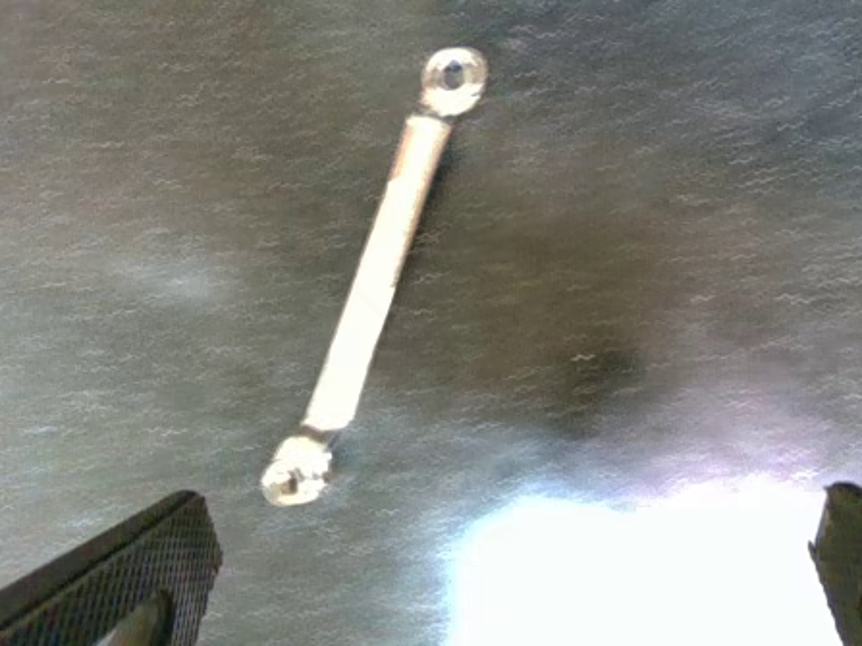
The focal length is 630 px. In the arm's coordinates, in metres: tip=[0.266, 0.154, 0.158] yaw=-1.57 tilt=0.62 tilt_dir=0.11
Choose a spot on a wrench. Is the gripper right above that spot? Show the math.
Wrench: at (456, 70)
Going straight down, the gripper lands at: (555, 450)
Error right in the picture ≈ -0.045 m
Error up in the picture ≈ 0.159 m
Picture right, in the arm's axes = (cos(yaw), sin(yaw)) = (cos(-1.57), sin(-1.57)) = (0.001, -1.000)
Picture up, in the arm's axes = (-sin(yaw), cos(yaw)) = (1.000, 0.001)
Move = error right × picture right + error up × picture up = -0.045 × (0.001, -1.000) + 0.159 × (1.000, 0.001) = (0.159, 0.045) m
Goal = tip + move = (0.266, 0.154) + (0.159, 0.045) = (0.425, 0.199) m
Distance to move = √(0.159² + 0.045²) = 0.165 m
Lined up (within 0.02 m)? 0.165 ≥ 0.02, so no
